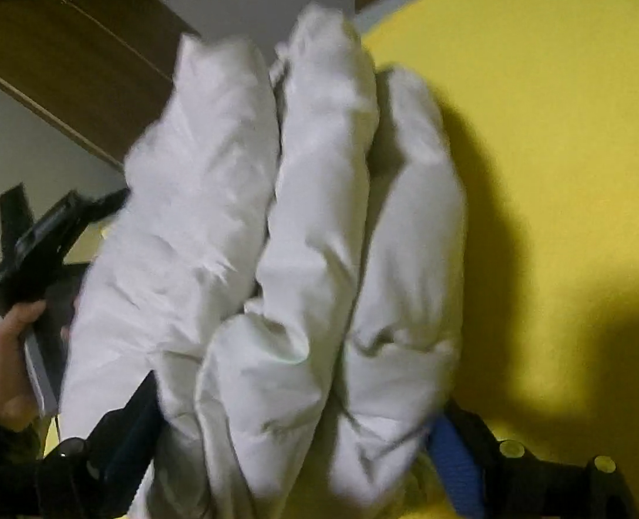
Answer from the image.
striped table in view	No
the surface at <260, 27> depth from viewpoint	59 in
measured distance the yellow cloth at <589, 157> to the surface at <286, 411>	8 in
